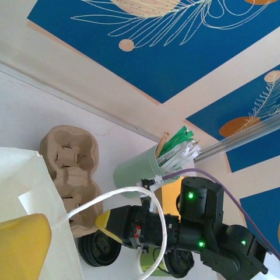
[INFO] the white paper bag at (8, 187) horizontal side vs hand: Left
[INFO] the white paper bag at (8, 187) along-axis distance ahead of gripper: 0.127 metres
